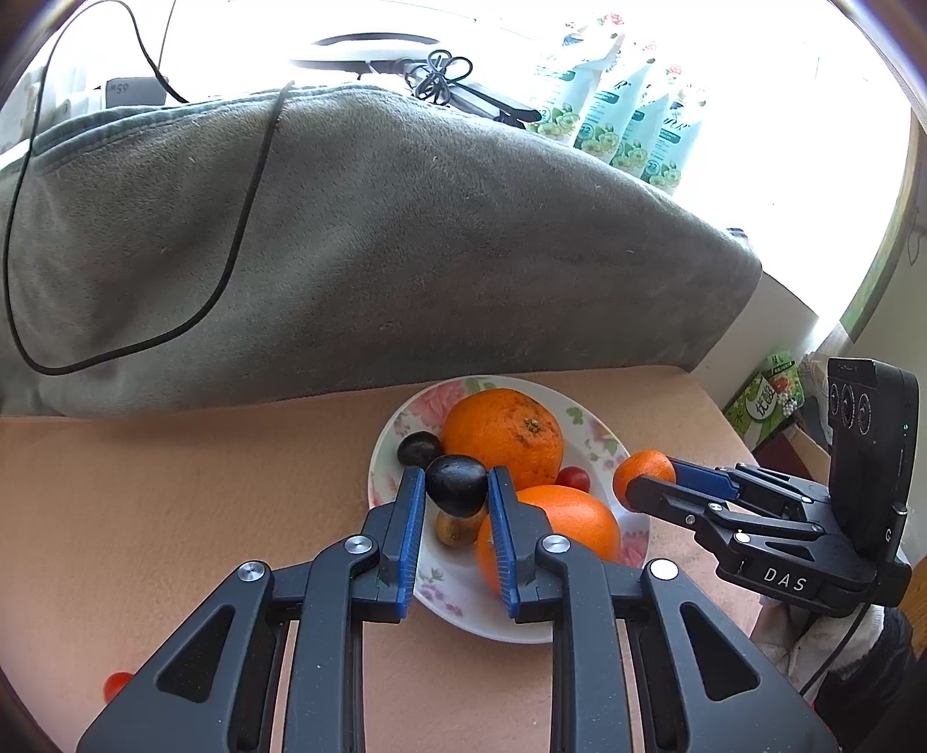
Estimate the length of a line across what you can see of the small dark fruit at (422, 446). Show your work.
True size ≈ 2.5 cm
Endpoints: (402, 465), (435, 435)
Size in the image = √((435 - 402)² + (465 - 435)²) = 45 px
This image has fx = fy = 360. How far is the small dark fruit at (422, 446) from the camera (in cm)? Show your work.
Distance from the camera = focal length × true size / size in the image = 360 × 2.5 / 45 = 20.0 cm
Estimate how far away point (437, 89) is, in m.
0.195
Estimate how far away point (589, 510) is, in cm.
14.9
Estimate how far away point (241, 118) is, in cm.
10.2
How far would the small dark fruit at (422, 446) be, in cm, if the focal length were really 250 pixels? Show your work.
Distance from the camera = focal length × true size / size in the image = 250 × 2.5 / 45 = 13.9 cm
